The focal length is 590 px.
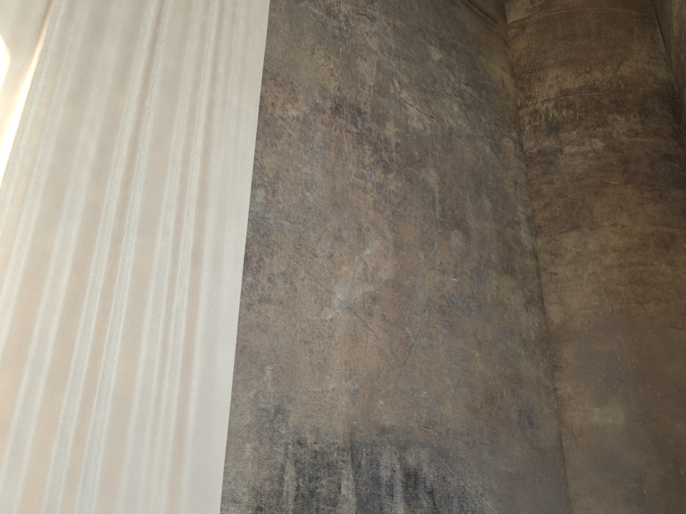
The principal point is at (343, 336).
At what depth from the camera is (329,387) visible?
4658mm

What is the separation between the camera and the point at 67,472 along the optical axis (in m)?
3.20

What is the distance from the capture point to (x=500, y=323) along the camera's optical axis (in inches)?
249

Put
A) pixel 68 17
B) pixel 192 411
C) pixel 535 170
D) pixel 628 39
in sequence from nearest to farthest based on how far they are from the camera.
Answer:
pixel 192 411, pixel 68 17, pixel 535 170, pixel 628 39

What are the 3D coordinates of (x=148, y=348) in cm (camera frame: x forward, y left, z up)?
(367, 121, -7)

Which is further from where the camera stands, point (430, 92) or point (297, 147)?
point (430, 92)

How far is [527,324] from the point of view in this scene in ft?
21.7

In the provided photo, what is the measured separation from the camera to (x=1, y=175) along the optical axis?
3.42 meters

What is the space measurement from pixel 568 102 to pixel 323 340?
5.47m

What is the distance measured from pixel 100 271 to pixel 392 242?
113 inches

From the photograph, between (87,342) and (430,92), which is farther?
(430,92)

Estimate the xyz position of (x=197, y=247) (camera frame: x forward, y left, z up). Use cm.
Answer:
(415, 102, 63)

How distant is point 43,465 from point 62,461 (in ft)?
0.32

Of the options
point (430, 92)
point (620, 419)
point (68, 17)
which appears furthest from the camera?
point (430, 92)

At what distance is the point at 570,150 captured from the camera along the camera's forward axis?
299 inches

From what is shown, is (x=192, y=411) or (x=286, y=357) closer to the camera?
(x=192, y=411)

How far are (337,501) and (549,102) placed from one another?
6382 millimetres

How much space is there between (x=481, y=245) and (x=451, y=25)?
3332 millimetres

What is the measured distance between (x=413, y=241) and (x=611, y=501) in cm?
328

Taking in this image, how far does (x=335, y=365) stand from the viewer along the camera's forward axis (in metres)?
4.77

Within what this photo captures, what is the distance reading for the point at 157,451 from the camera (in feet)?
11.6

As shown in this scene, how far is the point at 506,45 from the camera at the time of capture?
8.59m

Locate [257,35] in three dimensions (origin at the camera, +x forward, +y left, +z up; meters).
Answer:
(5.24, 0.76, 2.69)
